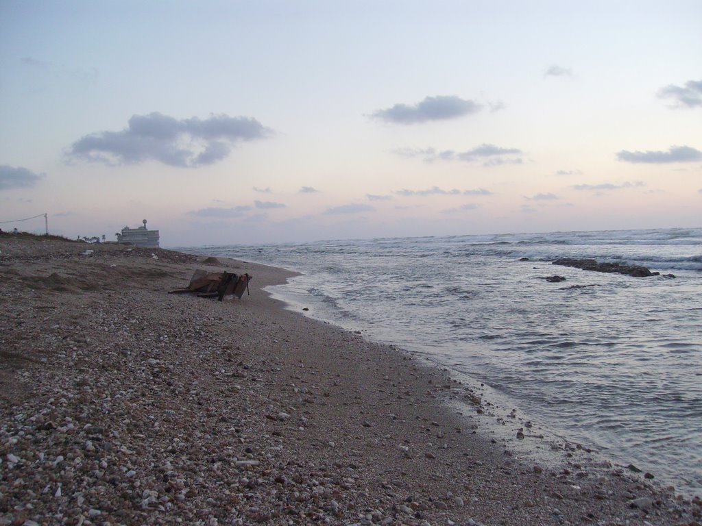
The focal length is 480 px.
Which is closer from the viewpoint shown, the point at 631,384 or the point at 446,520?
the point at 446,520

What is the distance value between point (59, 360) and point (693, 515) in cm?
643

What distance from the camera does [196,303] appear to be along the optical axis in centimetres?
1188

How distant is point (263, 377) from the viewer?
6570 mm

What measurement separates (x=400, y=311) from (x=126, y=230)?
39.3m

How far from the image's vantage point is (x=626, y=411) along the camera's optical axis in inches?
228

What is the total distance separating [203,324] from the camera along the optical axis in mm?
9258

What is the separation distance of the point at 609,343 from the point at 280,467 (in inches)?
298

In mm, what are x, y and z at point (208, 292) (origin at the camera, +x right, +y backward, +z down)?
(-4015, -13461, 818)

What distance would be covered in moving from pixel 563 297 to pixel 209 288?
11.3m

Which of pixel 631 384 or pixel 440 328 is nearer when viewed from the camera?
pixel 631 384

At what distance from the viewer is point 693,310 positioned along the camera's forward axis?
489 inches

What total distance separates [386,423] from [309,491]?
196 cm

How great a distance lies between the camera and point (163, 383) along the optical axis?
553 cm

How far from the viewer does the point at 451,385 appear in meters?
7.00

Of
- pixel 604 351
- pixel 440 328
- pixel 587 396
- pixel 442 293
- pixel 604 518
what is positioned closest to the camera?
pixel 604 518

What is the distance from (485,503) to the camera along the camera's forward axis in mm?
3809

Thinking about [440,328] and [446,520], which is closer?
[446,520]

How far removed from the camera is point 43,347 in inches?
237

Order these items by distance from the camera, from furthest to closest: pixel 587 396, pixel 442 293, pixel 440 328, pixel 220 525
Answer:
pixel 442 293
pixel 440 328
pixel 587 396
pixel 220 525

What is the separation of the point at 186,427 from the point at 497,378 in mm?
4803

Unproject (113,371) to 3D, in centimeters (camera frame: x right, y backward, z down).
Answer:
(-277, -559, 127)

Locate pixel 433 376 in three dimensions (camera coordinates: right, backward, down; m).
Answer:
(1.28, -7.41, 1.75)
